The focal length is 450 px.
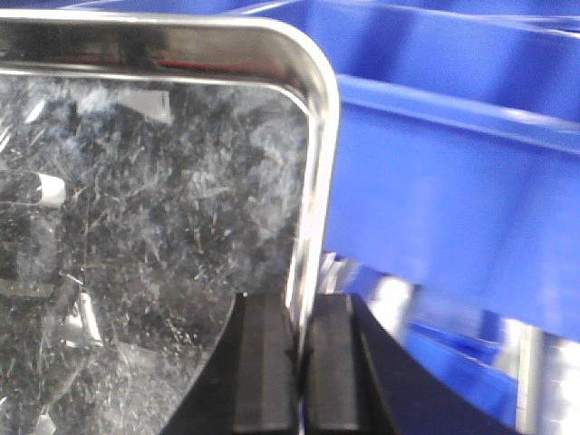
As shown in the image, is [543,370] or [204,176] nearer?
[204,176]

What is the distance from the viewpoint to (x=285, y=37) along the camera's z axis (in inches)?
5.24

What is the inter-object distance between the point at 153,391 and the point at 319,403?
0.285ft

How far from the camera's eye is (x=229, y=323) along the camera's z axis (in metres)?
0.097

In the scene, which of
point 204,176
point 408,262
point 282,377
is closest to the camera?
point 282,377

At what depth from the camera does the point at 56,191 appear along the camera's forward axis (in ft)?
0.477

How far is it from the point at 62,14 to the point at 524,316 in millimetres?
371

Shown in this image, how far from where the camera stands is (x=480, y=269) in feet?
1.190

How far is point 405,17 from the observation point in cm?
62.3

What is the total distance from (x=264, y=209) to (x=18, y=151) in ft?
0.275

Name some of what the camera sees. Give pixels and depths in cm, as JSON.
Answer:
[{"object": "blue bin", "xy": [453, 182], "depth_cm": 33.0}]

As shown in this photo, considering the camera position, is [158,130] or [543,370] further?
[543,370]

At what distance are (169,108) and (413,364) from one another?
104 mm

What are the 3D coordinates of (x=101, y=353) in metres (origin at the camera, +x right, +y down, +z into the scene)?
(-0.060, 0.047, 0.144)

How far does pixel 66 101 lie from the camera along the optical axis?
0.146 metres

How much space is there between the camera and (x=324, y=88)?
13.9 cm

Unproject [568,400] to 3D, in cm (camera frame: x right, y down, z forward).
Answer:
(24.3, 16.8, 39.4)

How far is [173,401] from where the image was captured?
151 millimetres
